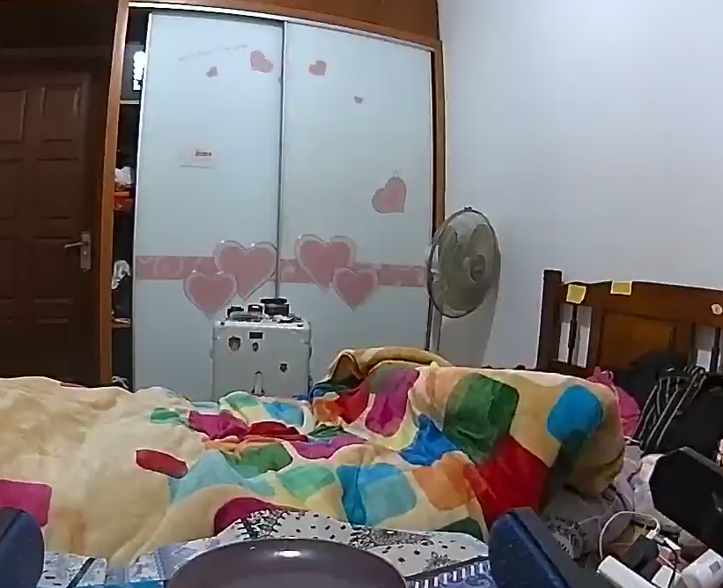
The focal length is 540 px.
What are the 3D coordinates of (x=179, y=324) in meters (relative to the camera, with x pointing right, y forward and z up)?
(-0.743, 2.127, -0.120)

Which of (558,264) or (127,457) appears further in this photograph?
(558,264)

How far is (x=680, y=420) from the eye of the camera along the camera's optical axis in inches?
41.89

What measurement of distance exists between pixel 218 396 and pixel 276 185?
0.942 metres

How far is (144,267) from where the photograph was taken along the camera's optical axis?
207.5 cm

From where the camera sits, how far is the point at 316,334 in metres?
2.350

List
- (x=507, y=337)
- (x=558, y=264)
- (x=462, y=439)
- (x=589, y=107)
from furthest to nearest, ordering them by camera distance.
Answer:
1. (x=507, y=337)
2. (x=558, y=264)
3. (x=589, y=107)
4. (x=462, y=439)

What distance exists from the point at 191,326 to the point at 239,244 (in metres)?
0.398

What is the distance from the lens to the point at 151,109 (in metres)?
2.059

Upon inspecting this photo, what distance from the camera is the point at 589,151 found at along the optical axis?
173.0cm

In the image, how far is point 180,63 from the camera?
209.3cm

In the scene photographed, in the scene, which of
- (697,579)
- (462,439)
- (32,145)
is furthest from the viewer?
(32,145)

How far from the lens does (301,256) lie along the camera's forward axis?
2324mm

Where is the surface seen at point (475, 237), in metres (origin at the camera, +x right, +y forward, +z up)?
(0.446, 2.066, 0.222)

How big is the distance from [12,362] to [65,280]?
1.679 ft

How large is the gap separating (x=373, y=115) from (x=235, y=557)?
2272mm

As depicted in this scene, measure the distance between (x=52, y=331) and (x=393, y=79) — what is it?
2.091 metres

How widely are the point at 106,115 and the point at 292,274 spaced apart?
3.403 ft

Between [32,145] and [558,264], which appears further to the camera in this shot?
[32,145]

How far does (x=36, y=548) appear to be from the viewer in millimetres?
89

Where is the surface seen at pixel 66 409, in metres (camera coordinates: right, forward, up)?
(-0.530, 0.859, -0.202)

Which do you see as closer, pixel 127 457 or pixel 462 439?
pixel 127 457

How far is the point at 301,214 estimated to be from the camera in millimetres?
2320
